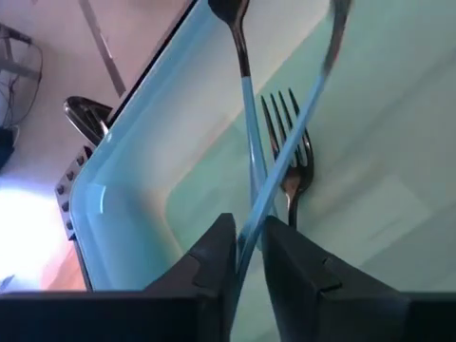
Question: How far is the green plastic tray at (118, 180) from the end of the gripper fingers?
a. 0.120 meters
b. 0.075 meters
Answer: a.

